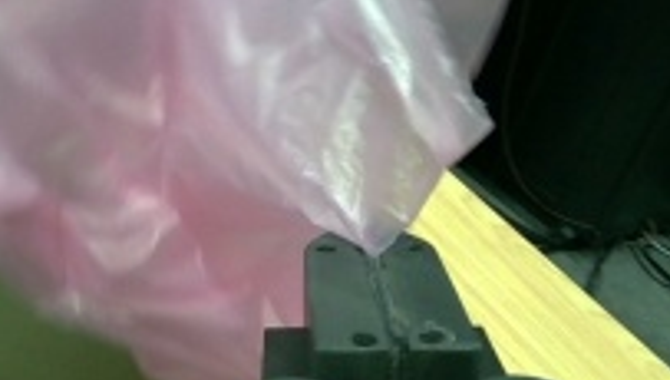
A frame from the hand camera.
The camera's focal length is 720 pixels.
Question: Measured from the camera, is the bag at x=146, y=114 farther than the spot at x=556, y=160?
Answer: Nope

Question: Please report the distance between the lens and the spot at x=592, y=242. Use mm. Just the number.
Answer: 1881

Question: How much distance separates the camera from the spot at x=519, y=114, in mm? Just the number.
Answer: 1722

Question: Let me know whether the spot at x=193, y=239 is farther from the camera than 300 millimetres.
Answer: Nope

